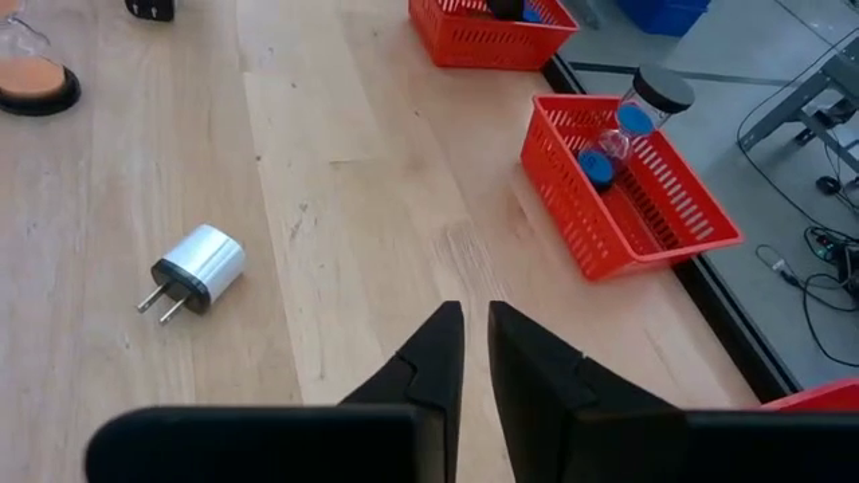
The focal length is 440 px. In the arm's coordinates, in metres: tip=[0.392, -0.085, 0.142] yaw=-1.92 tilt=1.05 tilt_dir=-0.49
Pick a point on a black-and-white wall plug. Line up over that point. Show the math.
Black-and-white wall plug: at (195, 273)
Spot straight below the gripper: (385, 451)
Error right in the picture ≈ -0.104 m
Error up in the picture ≈ 0.065 m
Picture right, in the arm's axes = (cos(yaw), sin(yaw)) = (cos(-1.92), sin(-1.92)) = (-0.342, -0.940)
Picture up, in the arm's axes = (-sin(yaw), cos(yaw)) = (0.940, -0.342)
Move = error right × picture right + error up × picture up = -0.104 × (-0.342, -0.940) + 0.065 × (0.940, -0.342) = (0.097, 0.076) m
New position = tip + move = (0.392, -0.085) + (0.097, 0.076) = (0.489, -0.009) m
Distance to move = √(0.097² + 0.076²) = 0.123 m
Lined up to begin with (within 0.02 m)? 0.123 ≥ 0.02, so no
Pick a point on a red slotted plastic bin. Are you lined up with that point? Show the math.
Red slotted plastic bin: at (470, 40)
Spot straight below the gripper: (385, 451)
Error right in the picture ≈ 0.044 m
Error up in the picture ≈ 0.338 m
Picture right, in the arm's axes = (cos(yaw), sin(yaw)) = (cos(-1.92), sin(-1.92)) = (-0.342, -0.940)
Picture up, in the arm's axes = (-sin(yaw), cos(yaw)) = (0.940, -0.342)
Move = error right × picture right + error up × picture up = 0.044 × (-0.342, -0.940) + 0.338 × (0.940, -0.342) = (0.303, -0.157) m
New position = tip + move = (0.392, -0.085) + (0.303, -0.157) = (0.695, -0.242) m
Distance to move = √(0.303² + (-0.157)²) = 0.341 m
Lined up (within 0.02 m)? 0.341 ≥ 0.02, so no
